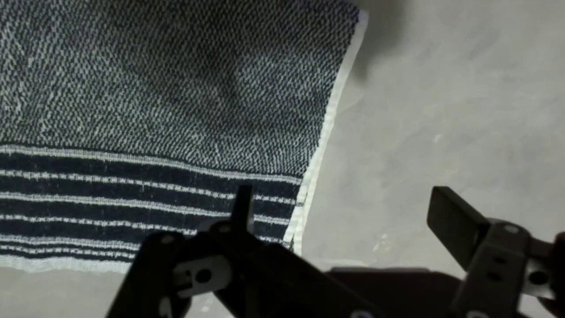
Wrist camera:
the depth at the spot at column 445, row 150? Answer in millimeters. Roughly is fine. Answer: 284 mm
what's the real distance the spot at column 517, row 268 to the spot at column 452, row 281
Answer in millimeters. Roughly is fine. Answer: 17 mm
At what distance from the camera does the spot at column 422, row 117 appear? Answer in millimeters. Roughly is fine. Answer: 267 mm
How far from the camera would you say the spot at column 91, row 125 is? Answer in millimeters. Roughly is fine. Answer: 223 mm
Compute the depth of the spot at column 452, row 281 in camera coordinates. Answer in millimeters. Roughly is fine. Answer: 93 mm
Answer this for the image: the spot at column 335, row 219 closer to the camera than the spot at column 517, row 268? Return a boolean. Answer: false
Range to the spot at column 385, row 291? Answer in millimeters. Roughly is fine. Answer: 88 mm
what's the real distance the spot at column 385, row 291 to the spot at column 445, row 150
Answer in millimeters. Roughly is fine. Answer: 232 mm
